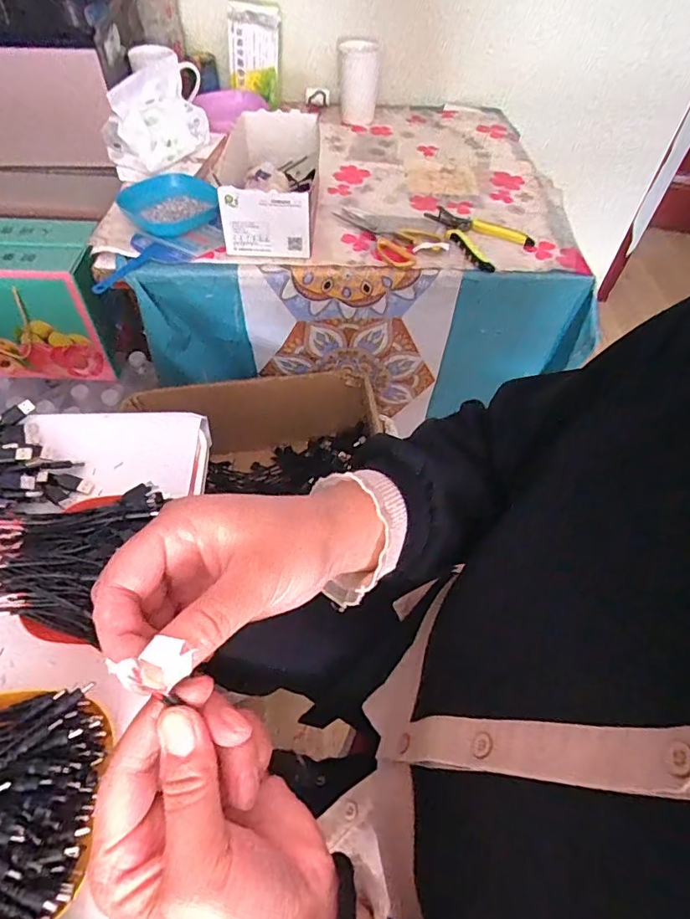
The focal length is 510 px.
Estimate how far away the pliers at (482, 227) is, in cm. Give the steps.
Edge pixels: (424, 213), (534, 248)
True span parallel to the image plane ≈ 17.8 cm
Span in the image = √((534 − 424)² + (248 − 213)²) = 115 px
Depth = focal length × true span / span in the image = 510 × 17.8 / 115 = 78.9 cm
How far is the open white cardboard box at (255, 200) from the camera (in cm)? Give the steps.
Edge pixels: (266, 110), (266, 259)
True span parallel to the image plane ≈ 22.4 cm
Span in the image = 259 − 110 = 149 px
Depth = focal length × true span / span in the image = 510 × 22.4 / 149 = 76.7 cm
